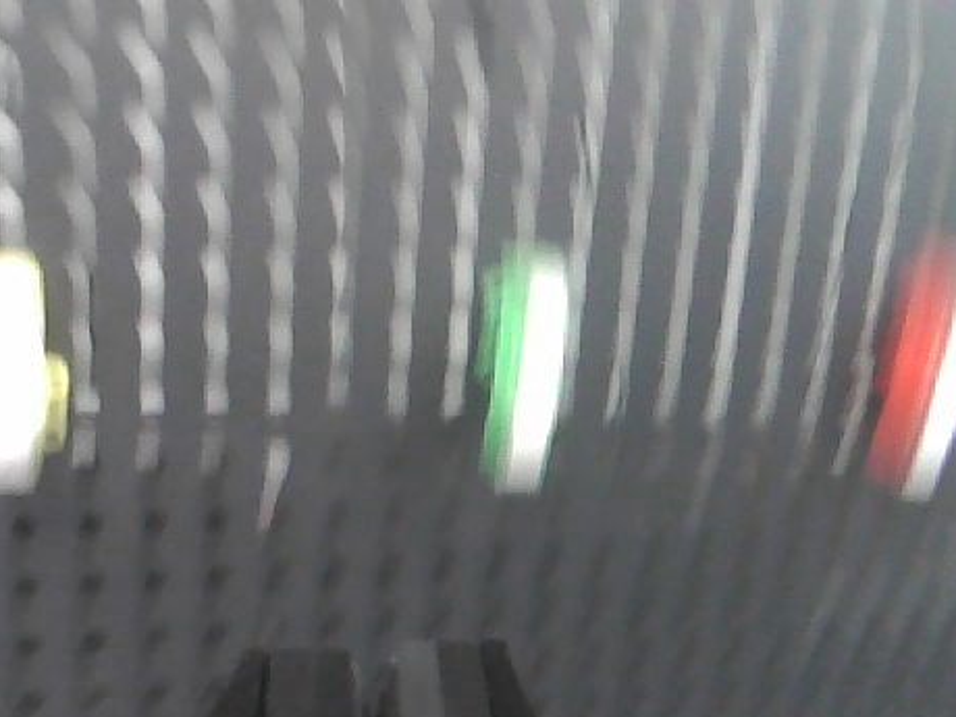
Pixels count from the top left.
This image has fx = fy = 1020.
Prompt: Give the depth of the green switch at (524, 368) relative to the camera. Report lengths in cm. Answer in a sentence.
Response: The estimated depth of the green switch at (524, 368) from the camera is 27.5 centimeters.

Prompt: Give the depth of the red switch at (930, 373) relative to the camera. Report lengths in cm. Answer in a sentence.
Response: The estimated depth of the red switch at (930, 373) from the camera is 33.2 centimeters.

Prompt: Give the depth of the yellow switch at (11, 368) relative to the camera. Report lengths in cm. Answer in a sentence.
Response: The estimated depth of the yellow switch at (11, 368) from the camera is 24.1 centimeters.

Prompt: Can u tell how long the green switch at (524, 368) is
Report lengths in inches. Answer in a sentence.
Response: A ruler laid along the green switch at (524, 368) would read about 3.0 inches.

